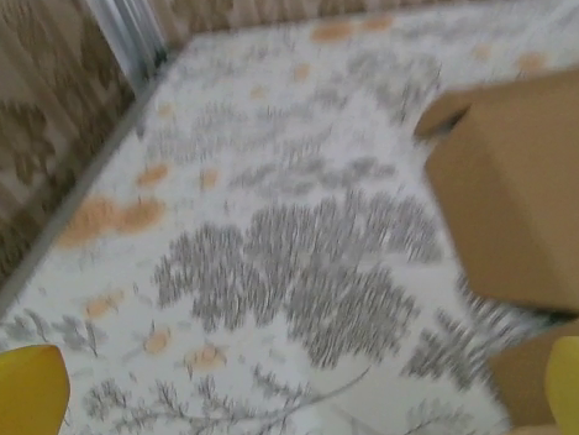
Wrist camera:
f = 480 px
camera to the point at 82,118 distance pls
Roughly is fine.

45 cm

camera to the point at 343,88 distance pls
Roughly is fine.

36 cm

camera to the point at 229,203 distance pls
Roughly is fine.

30 cm

